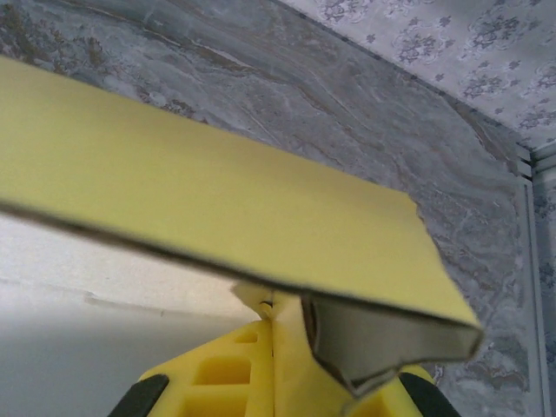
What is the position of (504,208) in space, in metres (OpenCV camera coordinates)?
(0.311, 0.000, 0.465)

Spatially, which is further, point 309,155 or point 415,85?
point 415,85

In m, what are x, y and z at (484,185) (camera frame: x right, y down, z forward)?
(0.282, -0.032, 0.463)

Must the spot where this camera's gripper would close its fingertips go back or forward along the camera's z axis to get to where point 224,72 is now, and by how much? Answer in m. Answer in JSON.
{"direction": "forward", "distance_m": 0.261}

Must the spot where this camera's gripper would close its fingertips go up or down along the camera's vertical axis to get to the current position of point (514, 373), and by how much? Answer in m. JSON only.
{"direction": "down", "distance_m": 0.154}

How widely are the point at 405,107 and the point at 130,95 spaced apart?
33.4cm

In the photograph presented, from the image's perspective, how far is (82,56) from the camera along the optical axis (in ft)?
0.990

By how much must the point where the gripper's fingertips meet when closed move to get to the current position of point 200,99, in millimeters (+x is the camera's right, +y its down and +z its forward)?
(-79, -144, 242)

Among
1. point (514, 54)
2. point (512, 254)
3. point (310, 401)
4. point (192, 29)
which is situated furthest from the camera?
point (512, 254)

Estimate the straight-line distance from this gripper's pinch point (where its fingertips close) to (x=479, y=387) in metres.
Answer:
0.381

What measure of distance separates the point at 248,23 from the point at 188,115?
0.480 feet

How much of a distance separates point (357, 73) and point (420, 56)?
0.093m

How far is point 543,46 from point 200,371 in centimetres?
52.2

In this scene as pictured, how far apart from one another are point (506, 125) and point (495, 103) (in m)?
0.057

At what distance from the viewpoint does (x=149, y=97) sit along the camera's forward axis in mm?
315

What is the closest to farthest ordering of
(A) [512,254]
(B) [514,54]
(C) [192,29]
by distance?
1. (C) [192,29]
2. (B) [514,54]
3. (A) [512,254]

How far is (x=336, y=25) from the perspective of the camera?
16.97 inches

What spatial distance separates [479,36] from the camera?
0.407 m

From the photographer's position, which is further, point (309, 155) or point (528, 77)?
point (528, 77)

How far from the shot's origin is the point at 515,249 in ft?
1.477

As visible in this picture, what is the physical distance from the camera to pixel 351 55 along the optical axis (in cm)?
43.6

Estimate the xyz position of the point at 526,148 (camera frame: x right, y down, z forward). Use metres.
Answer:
(0.404, -0.098, 0.547)

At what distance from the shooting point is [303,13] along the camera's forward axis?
425 millimetres

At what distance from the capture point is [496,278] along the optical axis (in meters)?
0.421

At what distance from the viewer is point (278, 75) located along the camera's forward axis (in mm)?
381

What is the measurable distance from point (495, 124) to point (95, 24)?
0.545 metres

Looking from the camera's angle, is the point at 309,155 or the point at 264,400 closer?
the point at 264,400
